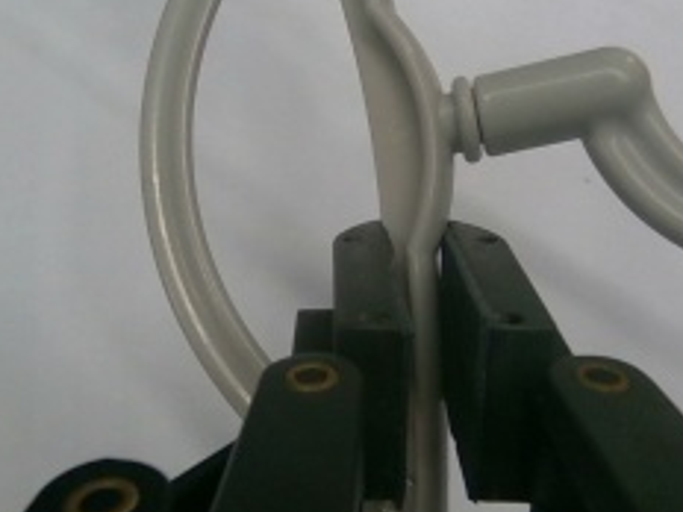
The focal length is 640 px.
Need the closer of the surface at (319, 398) and the surface at (301, 66) to the camera. surface at (319, 398)
Depth to the surface at (478, 307), please. Give it in mm. Number only. 81
For my depth test, please say which of the surface at (45, 136) and the surface at (78, 445) is the farther object. surface at (45, 136)
Which is farther away in this picture, the surface at (440, 7) or the surface at (599, 372)? surface at (440, 7)
